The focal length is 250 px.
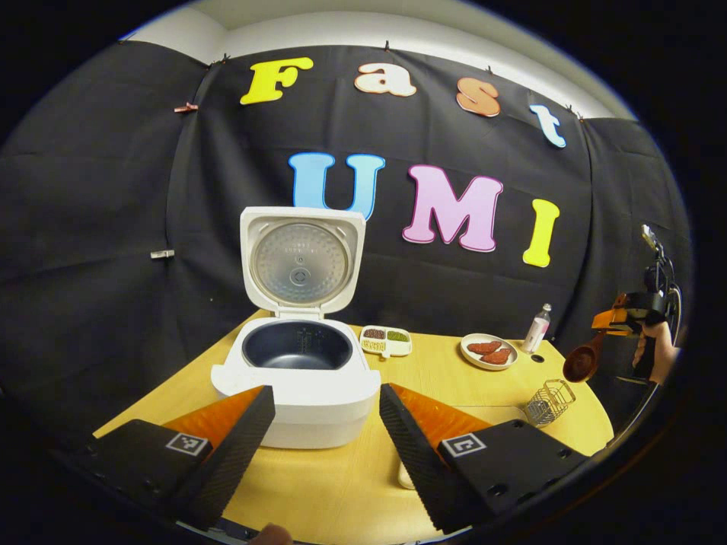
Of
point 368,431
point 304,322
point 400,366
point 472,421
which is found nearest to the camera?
point 472,421

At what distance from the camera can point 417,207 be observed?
0.782 m

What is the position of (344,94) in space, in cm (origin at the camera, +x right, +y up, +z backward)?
(-3.3, 76.7, -68.8)

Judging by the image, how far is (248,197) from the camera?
0.771 metres

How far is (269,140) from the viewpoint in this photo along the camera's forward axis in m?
0.734

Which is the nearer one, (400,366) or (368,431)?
(368,431)

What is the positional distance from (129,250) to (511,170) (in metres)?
1.409

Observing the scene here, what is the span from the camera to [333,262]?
473 millimetres

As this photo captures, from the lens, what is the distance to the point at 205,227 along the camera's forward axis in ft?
2.516

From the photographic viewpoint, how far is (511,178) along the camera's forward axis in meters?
0.710

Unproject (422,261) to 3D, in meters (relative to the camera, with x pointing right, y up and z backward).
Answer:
(0.203, 0.043, -0.810)

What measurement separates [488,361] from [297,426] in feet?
1.909

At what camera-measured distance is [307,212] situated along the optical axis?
41.0 centimetres

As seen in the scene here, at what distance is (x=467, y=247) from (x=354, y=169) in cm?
48.8

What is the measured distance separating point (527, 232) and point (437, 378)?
66.9cm

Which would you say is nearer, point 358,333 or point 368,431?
point 368,431

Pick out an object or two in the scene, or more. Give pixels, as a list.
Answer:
- holder [547, 402]

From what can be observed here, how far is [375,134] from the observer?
0.730 meters
